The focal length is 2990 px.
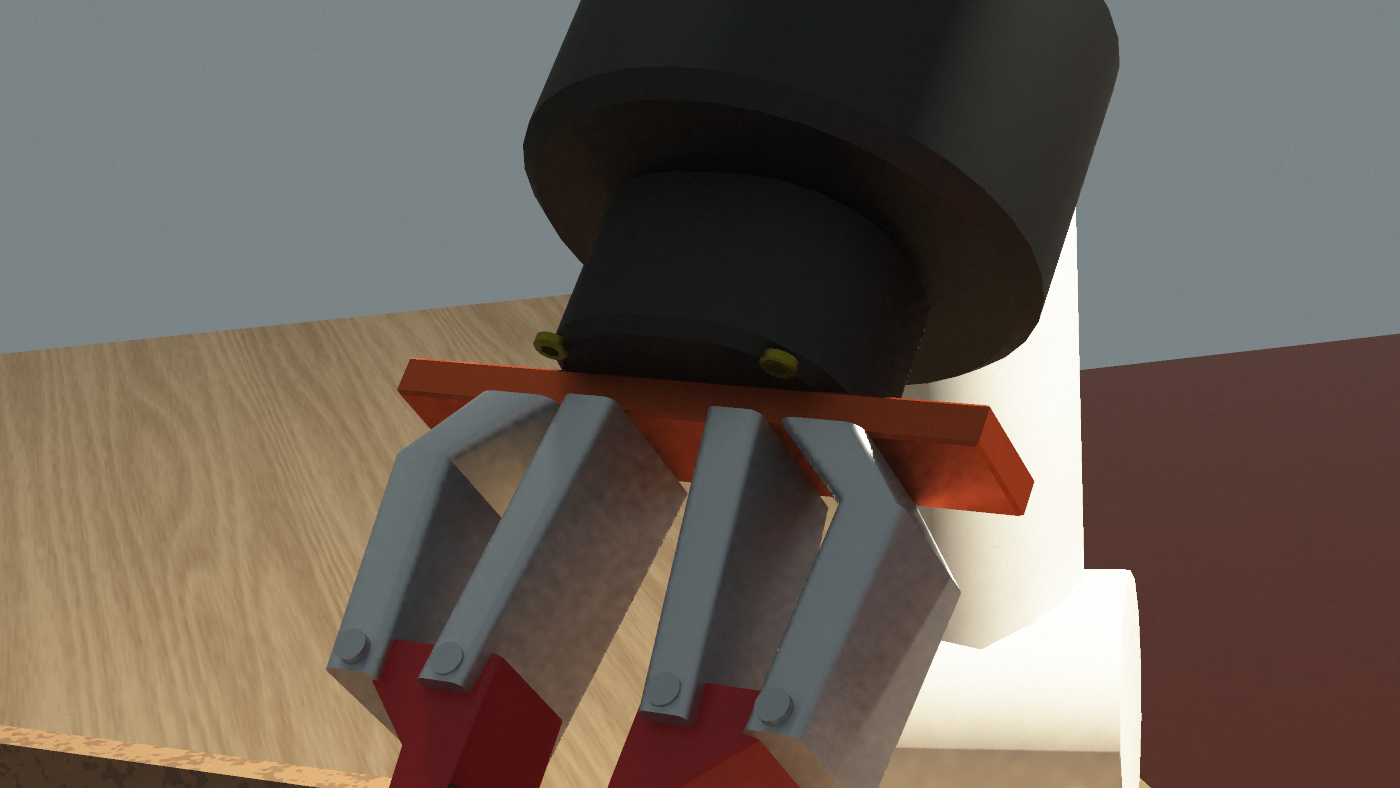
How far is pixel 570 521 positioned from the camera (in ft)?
1.265

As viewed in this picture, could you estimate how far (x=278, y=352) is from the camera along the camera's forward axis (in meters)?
1.954

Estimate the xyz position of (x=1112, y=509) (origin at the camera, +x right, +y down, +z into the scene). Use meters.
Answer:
(0.636, 0.178, 4.601)

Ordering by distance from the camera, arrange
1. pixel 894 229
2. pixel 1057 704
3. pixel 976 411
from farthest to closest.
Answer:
pixel 1057 704, pixel 894 229, pixel 976 411

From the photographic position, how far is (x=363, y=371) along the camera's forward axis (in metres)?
1.884

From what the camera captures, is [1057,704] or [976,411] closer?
[976,411]

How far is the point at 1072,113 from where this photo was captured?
0.400 m

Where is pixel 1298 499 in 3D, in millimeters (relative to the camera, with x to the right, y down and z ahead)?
(921, 162, 4594)

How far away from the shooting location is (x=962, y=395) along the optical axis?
768mm

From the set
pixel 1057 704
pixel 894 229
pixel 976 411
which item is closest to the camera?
pixel 976 411

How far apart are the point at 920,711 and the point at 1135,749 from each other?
0.239 feet

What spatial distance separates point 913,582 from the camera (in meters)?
0.368

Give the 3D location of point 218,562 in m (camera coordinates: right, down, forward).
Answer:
(-0.239, 0.084, 1.483)

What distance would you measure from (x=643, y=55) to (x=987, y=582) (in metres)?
0.409

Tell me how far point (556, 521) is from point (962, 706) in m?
0.406

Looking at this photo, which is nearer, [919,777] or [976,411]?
[976,411]

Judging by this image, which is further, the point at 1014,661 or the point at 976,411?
the point at 1014,661

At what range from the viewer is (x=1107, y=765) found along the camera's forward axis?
769 millimetres

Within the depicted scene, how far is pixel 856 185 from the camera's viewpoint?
386 millimetres

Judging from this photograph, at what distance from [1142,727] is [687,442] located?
3.339 meters

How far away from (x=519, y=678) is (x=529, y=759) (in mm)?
11

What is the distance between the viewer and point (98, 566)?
4.885 feet

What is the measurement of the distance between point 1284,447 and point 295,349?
3.182m
